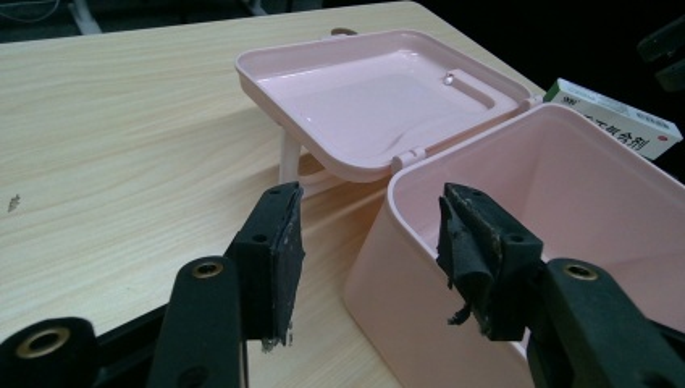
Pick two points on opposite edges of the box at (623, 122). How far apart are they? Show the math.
Actual size ≈ 14.4 cm
Edge pixels: (553, 87), (671, 146)
Apparent size = sqrt((671 - 553)^2 + (146 - 87)^2) = 132 px
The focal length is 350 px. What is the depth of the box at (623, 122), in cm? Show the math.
Depth = focal length * actual size / apparent size = 350 * 14.4 / 132 = 38.2 cm
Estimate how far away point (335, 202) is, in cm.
33.1
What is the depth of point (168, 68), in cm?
39.9
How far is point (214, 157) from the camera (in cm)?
33.2
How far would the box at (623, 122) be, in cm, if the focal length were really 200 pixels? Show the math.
Depth = focal length * actual size / apparent size = 200 * 14.4 / 132 = 21.8 cm
